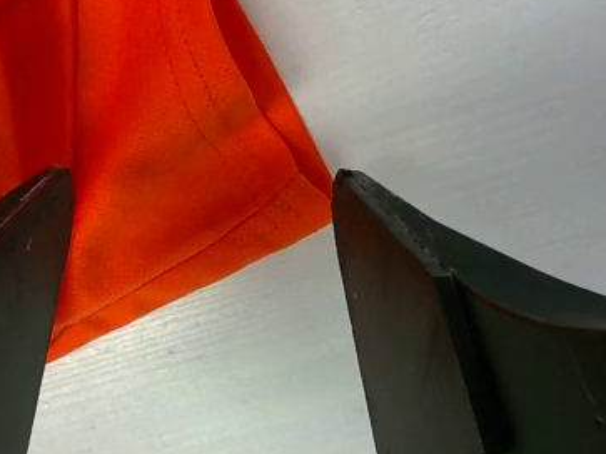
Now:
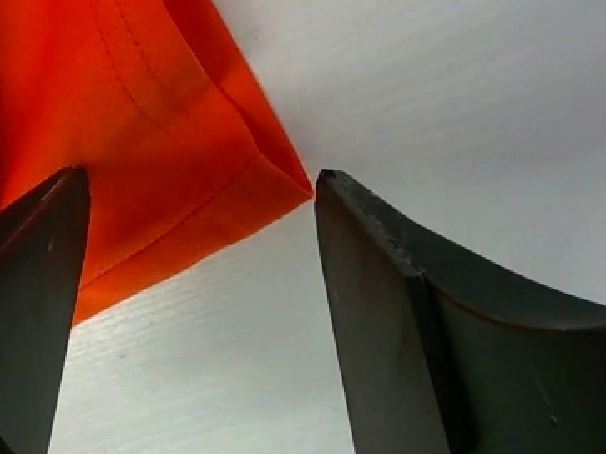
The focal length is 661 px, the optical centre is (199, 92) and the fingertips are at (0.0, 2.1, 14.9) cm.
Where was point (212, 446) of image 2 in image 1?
[248, 440]
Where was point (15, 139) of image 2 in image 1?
[92, 152]
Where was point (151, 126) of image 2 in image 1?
[208, 146]
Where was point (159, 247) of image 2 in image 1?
[209, 253]
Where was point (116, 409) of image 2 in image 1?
[162, 401]
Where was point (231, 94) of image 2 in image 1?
[275, 121]
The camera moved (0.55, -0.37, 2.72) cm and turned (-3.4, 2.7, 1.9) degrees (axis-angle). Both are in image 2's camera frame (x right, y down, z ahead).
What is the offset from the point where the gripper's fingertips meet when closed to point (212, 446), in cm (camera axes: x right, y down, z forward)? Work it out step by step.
Match in image 1: (248, 440)
Lens distortion: small
Corrected for the turn = (248, 440) rotated by (3.4, -2.7, -1.9) degrees = (226, 389)
Disparity in y = 389 - 446 = -57 px
Pixels from centre = 389 - 92 = 297 px
Depth = (focal length × move down - pixels from centre × move ahead) / disparity = (661 × (-0.37) - 297 × 2.72) / (-57) = (-244.57 - 807.84) / (-57) = -1052.41 / (-57) = 18.5 cm
Right of the camera ≈ 0.4 cm
Down from the camera ≈ 10.1 cm
From the fingertips = (right, down, depth) - fingertips = (0.4, 10.1, 18.5) - (0.0, 2.1, 14.9) = (0.4, 8.0, 3.6) cm
Is that point where the fingertips would close? no
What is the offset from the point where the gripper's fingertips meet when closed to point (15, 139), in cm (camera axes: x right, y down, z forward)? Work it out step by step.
Match in image 1: (92, 152)
Lens distortion: small
Corrected for the turn = (92, 152) rotated by (3.4, -2.7, -1.9) degrees = (62, 117)
Disparity in x = 62 - 15 = 47 px
Pixels from centre = 62 - 199 = -137 px
Depth = (focal length × move right - pixels from centre × move ahead) / disparity = (661 × 0.55 - (-137) × 2.72) / 47 = (363.55 - (-372.64)) / 47 = 736.19 / 47 = 15.7 cm
Right of the camera = (x - centre x) × depth / focal length = (15 - 199) × 15.7 / 661 = -4.4 cm
Down from the camera = (y - centre y) × depth / focal length = (139 - 92) × 15.7 / 661 = 1.1 cm
From the fingertips = (right, down, depth) - fingertips = (-4.4, 1.1, 15.7) - (0.0, 2.1, 14.9) = (-4.4, -1.0, 0.8) cm
Is that point where the fingertips would close? maybe
